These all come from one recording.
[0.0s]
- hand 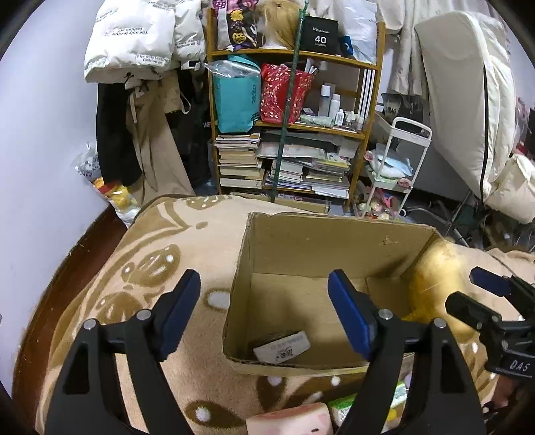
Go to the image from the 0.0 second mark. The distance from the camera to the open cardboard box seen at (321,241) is 0.23 m.
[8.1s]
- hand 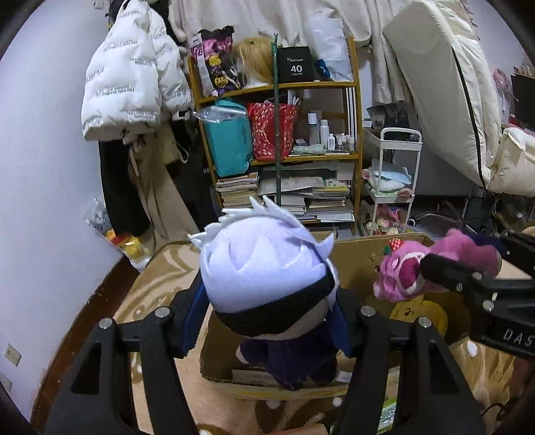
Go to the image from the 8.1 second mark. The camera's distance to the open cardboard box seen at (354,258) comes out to 0.22 m.
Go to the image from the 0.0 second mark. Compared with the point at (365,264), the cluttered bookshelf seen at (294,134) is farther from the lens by 0.61 m.
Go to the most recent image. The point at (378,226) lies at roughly 0.90 m from the camera.
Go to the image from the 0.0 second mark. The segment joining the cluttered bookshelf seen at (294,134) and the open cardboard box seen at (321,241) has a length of 0.75 m.
